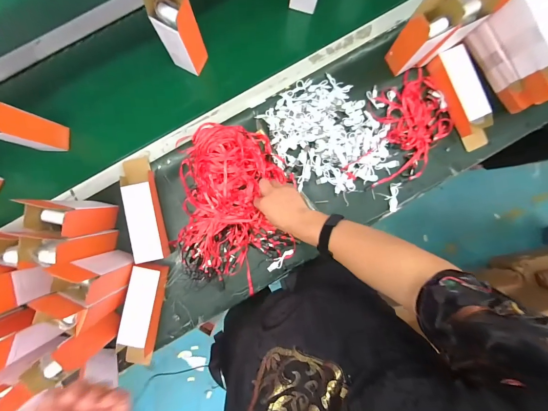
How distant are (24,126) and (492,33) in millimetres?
1019

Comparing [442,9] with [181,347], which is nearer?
[442,9]

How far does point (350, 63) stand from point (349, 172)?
0.277 metres

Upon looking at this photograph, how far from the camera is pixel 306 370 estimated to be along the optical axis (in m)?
0.309

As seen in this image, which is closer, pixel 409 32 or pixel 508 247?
pixel 409 32

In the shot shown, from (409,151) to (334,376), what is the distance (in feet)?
1.955

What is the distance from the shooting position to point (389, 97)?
698 millimetres

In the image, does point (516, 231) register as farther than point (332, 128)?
Yes

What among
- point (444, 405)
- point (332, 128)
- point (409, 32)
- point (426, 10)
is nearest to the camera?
point (444, 405)

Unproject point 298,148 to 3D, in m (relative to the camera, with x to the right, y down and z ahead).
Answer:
(0.061, -0.143, 0.686)

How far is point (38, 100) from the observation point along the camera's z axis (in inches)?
25.16

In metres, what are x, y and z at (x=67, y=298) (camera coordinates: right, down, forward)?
(-0.384, 0.174, 0.512)

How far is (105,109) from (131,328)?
1.757 ft

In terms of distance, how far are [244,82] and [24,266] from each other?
0.676 meters

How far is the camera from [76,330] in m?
0.506

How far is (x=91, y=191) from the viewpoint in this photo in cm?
67.0

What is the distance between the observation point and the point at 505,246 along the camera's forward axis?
5.269ft

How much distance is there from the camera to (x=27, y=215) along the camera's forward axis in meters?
0.474

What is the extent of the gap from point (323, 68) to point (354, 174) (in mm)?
278

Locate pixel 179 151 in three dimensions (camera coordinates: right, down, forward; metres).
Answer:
(-0.234, -0.134, 0.679)

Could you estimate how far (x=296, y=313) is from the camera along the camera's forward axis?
0.393 m

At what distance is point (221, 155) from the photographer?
0.630m

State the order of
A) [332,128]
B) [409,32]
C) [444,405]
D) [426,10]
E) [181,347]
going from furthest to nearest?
[181,347]
[332,128]
[409,32]
[426,10]
[444,405]
